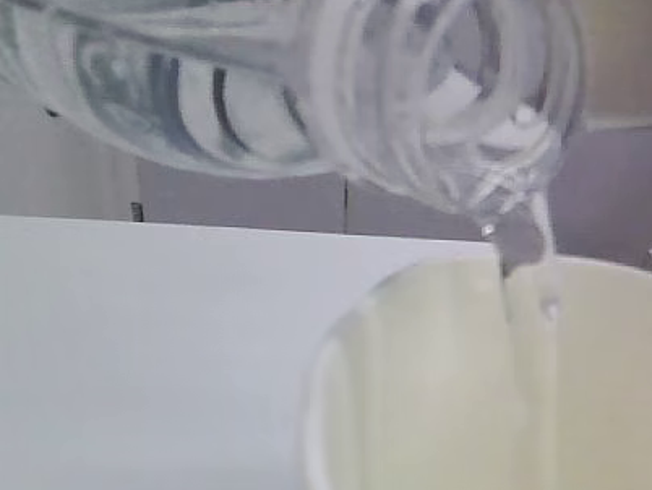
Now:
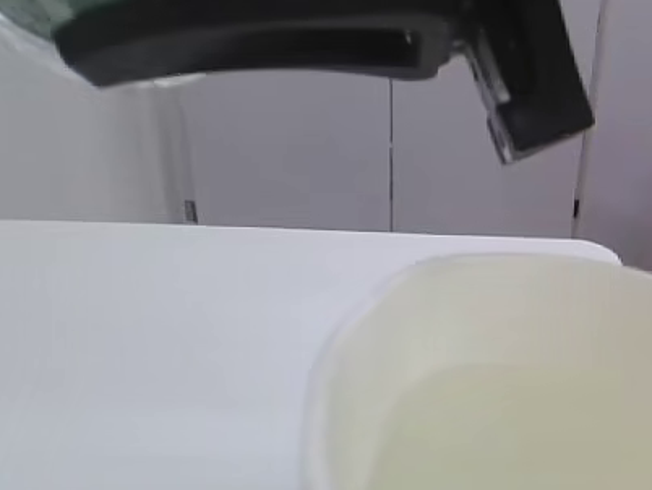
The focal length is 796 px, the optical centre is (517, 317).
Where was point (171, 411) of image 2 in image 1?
[97, 406]
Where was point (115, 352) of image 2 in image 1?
[43, 347]
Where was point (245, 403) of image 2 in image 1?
[175, 399]
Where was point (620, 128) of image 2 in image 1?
[576, 141]
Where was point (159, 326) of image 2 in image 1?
[90, 322]
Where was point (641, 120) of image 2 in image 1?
[596, 133]
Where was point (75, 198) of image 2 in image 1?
[16, 196]
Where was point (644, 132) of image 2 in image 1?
[599, 145]
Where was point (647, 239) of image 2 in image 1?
[602, 250]
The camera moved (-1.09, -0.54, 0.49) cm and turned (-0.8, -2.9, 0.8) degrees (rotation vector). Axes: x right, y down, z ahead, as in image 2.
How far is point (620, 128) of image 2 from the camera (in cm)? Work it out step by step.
Same point in image 1: (576, 141)
Lens distortion: small
With the camera's turn undone = (576, 141) rotated by (0.8, 2.9, -0.8) degrees = (614, 127)
Disparity in x = 614 − 620 = -6 px, too small to triangulate
Depth ≈ 165.3 cm
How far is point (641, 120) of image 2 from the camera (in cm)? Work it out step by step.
Same point in image 1: (596, 133)
Lens distortion: small
With the camera's turn undone = (596, 133) rotated by (0.8, 2.9, -0.8) degrees = (635, 119)
Disparity in x = 635 − 641 = -6 px, too small to triangulate
Depth ≈ 165.7 cm
